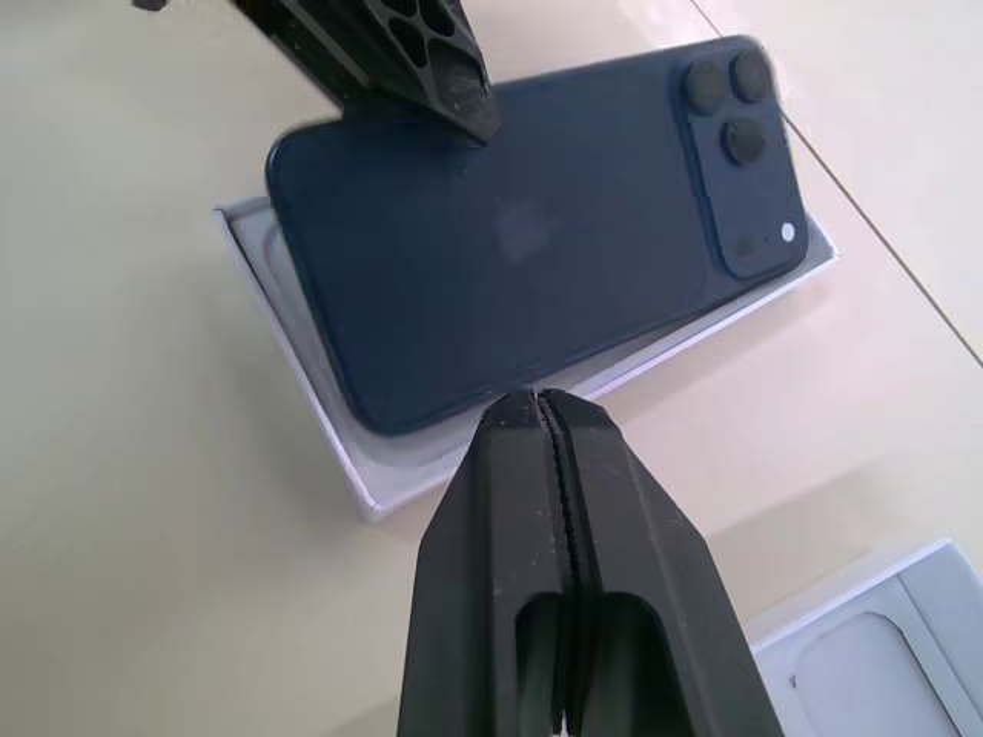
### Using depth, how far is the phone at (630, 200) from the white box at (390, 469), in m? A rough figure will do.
0.10 metres

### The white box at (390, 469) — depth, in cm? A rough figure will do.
15 centimetres

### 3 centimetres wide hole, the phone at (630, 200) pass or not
no

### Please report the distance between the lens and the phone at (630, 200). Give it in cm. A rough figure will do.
18 centimetres

